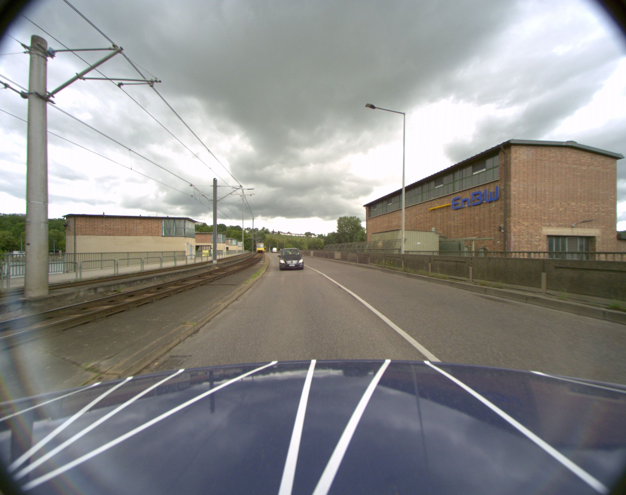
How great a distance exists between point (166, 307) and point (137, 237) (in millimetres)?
28168

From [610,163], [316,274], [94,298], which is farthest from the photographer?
[610,163]

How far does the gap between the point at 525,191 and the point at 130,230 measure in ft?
129

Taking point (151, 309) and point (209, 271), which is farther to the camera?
point (209, 271)

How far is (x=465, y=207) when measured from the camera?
1891 centimetres

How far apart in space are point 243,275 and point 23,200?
831cm

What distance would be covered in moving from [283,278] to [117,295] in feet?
22.6

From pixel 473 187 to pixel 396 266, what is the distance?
1249 centimetres

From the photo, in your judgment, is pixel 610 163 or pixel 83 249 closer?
pixel 610 163

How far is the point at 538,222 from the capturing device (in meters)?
15.9

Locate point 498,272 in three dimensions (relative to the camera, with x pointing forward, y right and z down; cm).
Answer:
(665, 558, 68)

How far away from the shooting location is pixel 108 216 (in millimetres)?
26313

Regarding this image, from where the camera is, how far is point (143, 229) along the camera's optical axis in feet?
89.9

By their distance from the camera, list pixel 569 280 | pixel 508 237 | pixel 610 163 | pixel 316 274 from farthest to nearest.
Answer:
pixel 610 163
pixel 508 237
pixel 316 274
pixel 569 280

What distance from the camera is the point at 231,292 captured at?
8152 mm

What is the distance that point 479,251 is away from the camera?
17.8 metres

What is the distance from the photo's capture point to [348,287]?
9457 millimetres

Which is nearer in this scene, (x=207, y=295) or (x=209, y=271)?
(x=207, y=295)

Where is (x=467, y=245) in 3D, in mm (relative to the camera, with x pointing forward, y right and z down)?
(18699, 13082, -355)

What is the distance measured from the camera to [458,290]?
24.6 ft

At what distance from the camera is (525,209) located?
15606 millimetres

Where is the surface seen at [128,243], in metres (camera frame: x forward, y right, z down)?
(27.03, -22.85, -0.80)

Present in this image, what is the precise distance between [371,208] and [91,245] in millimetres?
37957
